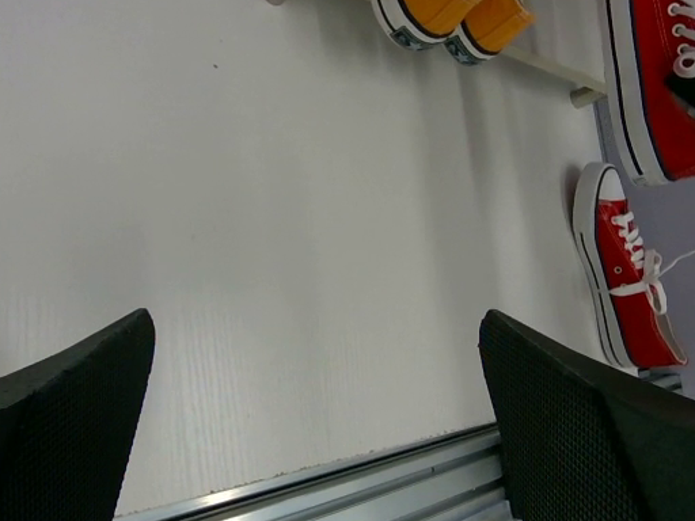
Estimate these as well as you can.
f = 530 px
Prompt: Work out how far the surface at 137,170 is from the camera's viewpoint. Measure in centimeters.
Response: Approximately 33.7 centimeters

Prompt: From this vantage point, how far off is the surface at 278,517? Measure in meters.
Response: Approximately 0.356 meters

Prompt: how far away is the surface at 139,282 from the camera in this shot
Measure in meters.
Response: Approximately 0.325 meters

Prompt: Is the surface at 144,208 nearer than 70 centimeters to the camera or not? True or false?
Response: True

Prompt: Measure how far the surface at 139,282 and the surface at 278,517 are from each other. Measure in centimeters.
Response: Approximately 18.3 centimeters

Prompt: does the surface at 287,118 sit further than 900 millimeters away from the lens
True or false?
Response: False

